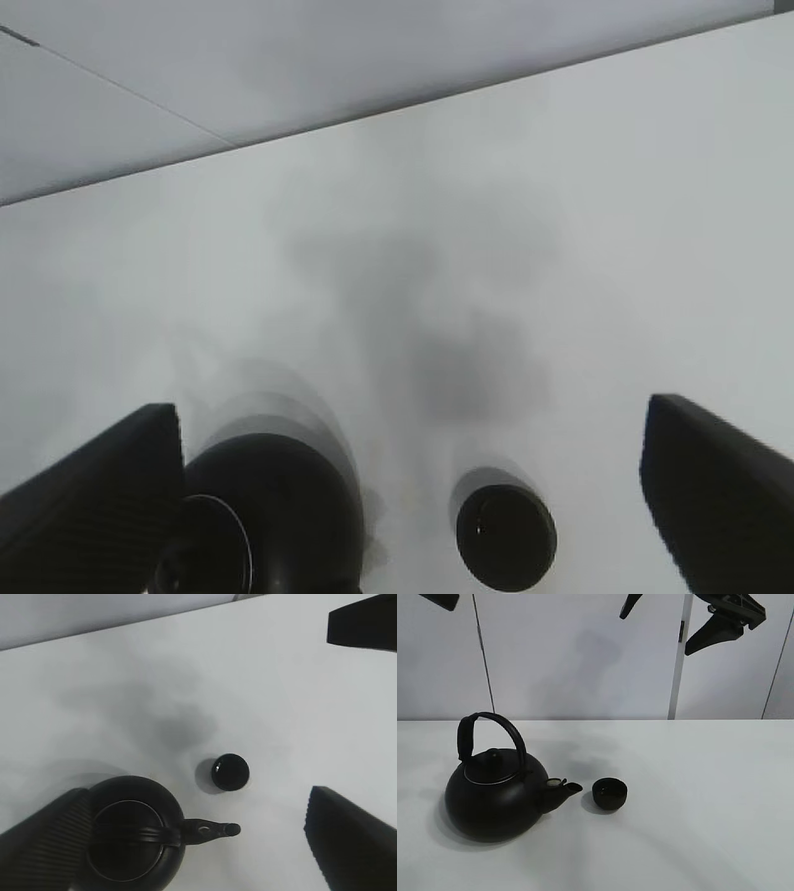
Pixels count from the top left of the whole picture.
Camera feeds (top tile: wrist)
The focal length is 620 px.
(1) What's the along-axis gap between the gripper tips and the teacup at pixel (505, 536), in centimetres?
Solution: roughly 15.6 cm
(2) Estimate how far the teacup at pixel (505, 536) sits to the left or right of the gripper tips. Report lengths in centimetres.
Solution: 6.0 cm to the right
